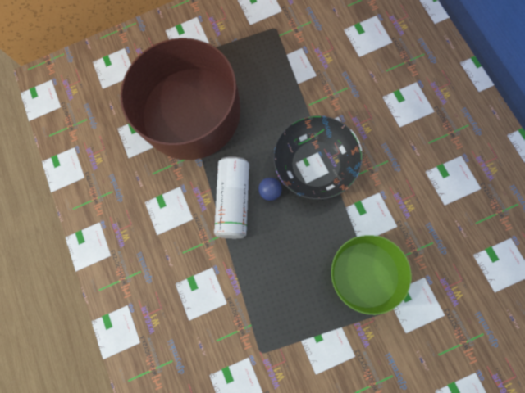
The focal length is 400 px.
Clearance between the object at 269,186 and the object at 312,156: 0.4 in
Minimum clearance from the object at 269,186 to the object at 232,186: 0.7 in
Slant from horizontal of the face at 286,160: 46 degrees
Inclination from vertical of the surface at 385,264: 90 degrees
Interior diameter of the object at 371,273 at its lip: 4.7 in
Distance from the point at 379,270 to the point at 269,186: 9.0 in
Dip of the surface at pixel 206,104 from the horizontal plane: 0 degrees
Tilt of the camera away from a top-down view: 14 degrees
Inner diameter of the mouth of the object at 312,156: 5.7 in
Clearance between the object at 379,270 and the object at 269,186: 5.4 in
